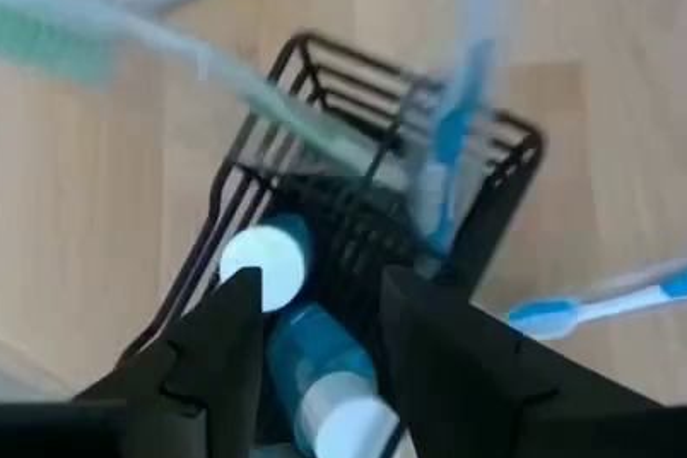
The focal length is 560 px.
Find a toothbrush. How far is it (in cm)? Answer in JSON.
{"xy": [546, 318], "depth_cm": 20.8}
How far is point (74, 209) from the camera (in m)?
0.27
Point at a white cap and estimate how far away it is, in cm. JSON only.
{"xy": [349, 421], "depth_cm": 13.7}
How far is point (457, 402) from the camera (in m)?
0.07
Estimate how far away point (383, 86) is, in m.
0.25
